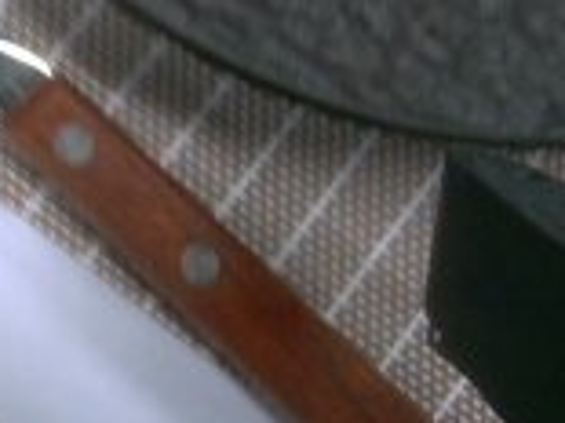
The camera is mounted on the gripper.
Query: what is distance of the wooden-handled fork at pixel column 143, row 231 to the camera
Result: Maybe 12.8 cm.
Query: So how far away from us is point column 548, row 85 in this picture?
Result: About 12.3 cm.
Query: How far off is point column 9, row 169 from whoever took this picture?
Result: Somewhere near 12.6 cm.
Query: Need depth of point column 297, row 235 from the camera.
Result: Roughly 14.0 cm.
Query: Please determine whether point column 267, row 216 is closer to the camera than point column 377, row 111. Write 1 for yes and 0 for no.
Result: 0
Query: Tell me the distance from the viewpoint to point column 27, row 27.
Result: The camera is 12.4 cm from point column 27, row 27.
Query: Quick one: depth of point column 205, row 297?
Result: Close to 13.3 cm.
